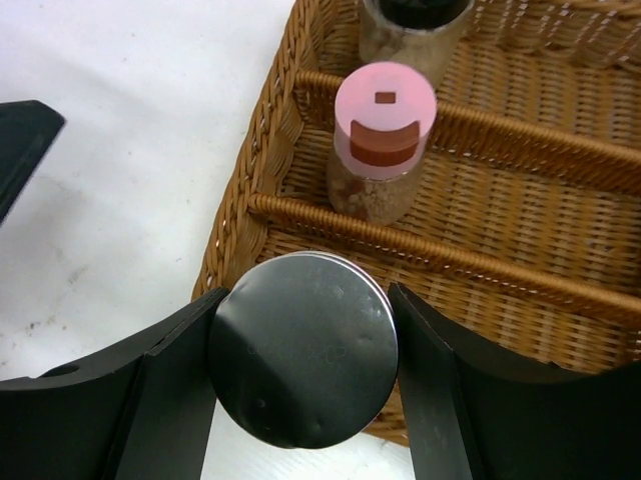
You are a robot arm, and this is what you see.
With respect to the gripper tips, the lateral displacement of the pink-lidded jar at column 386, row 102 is 3.5 cm to the right.
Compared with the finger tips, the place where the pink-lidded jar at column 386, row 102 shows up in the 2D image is higher.
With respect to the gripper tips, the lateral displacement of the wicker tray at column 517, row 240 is 13.9 cm to the right.
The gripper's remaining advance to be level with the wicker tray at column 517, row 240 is 9.2 cm.
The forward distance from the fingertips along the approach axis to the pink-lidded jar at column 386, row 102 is 8.4 cm.
